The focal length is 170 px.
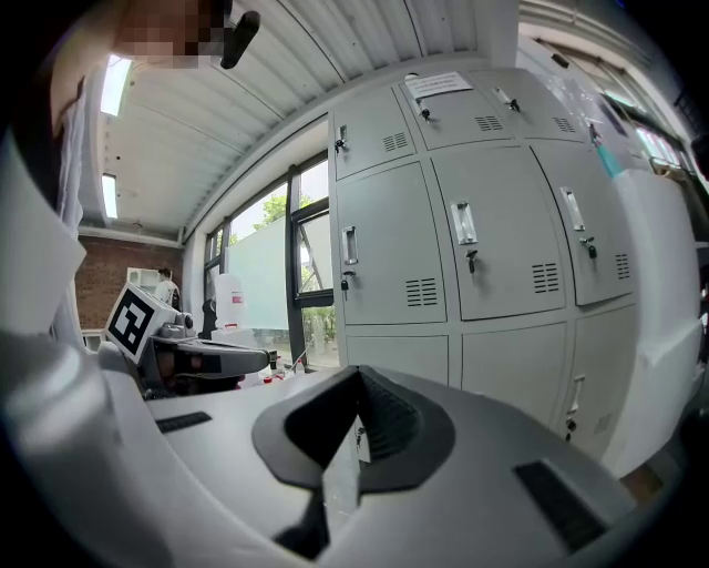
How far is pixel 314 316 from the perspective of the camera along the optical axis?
149.0cm

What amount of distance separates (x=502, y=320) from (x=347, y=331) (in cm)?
37.7

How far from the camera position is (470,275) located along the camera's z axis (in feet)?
1.062

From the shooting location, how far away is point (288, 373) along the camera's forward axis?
126.6 cm

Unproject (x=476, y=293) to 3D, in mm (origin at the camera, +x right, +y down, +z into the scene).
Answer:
(255, 17, 316)

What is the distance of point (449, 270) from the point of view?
0.344 meters

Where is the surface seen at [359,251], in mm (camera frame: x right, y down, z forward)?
(4, -91, 443)

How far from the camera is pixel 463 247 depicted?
1.086 feet

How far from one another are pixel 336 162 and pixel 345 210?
204mm

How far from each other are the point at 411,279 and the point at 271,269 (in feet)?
5.565

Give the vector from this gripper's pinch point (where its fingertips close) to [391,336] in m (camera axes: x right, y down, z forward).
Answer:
(0.089, 0.073, 0.290)

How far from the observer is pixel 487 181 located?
0.989 feet

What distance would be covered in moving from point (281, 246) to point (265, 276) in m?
0.411

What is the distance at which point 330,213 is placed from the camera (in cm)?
49.1

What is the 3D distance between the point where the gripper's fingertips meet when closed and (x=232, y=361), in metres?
0.139

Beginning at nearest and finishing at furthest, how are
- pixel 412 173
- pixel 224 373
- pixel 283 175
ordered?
pixel 224 373
pixel 412 173
pixel 283 175

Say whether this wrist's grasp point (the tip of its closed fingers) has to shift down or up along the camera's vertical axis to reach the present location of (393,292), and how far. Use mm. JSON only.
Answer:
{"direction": "up", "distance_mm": 36}

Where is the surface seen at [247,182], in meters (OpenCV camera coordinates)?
(-1.410, -1.311, 1.709)

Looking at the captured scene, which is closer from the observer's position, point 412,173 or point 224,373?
point 224,373

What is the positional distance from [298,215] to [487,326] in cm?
167.6

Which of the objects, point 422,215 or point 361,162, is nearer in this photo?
point 422,215

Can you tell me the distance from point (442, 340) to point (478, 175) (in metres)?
0.403

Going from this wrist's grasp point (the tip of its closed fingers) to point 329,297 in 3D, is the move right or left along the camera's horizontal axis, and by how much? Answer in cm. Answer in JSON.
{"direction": "left", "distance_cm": 22.2}

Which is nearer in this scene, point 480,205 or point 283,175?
point 480,205

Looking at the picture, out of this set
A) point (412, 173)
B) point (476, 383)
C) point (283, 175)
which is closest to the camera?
point (476, 383)

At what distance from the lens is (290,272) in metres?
1.485

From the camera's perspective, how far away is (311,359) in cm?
150.8
